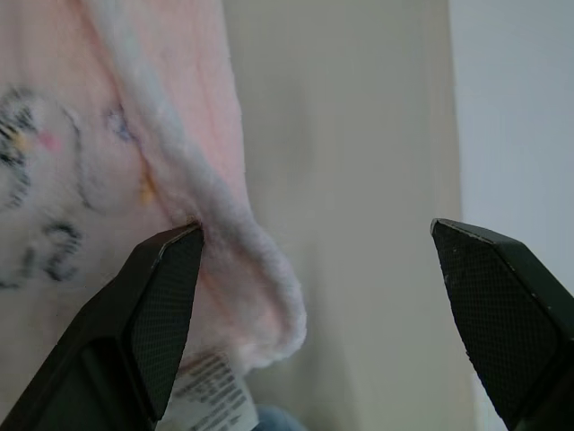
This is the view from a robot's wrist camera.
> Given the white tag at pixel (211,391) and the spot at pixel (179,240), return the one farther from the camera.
the white tag at pixel (211,391)
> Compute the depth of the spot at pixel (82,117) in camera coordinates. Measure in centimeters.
~8.7 cm
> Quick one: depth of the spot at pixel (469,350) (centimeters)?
~8.4 cm
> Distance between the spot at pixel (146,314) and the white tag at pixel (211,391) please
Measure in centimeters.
~5.9 cm
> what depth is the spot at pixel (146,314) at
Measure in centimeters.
~6.4 cm
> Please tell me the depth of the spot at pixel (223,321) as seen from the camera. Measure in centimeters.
~11.1 cm
